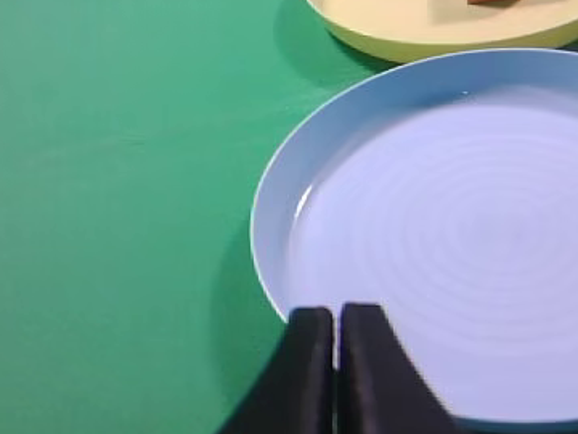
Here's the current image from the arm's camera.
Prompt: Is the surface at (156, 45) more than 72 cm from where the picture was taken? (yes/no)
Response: no

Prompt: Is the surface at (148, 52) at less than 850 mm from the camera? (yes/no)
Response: yes

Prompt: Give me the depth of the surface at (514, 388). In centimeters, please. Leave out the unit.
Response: 26.4

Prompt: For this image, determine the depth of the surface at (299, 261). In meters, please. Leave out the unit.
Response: 0.318

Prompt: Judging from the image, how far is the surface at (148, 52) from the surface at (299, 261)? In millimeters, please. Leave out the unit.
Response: 212

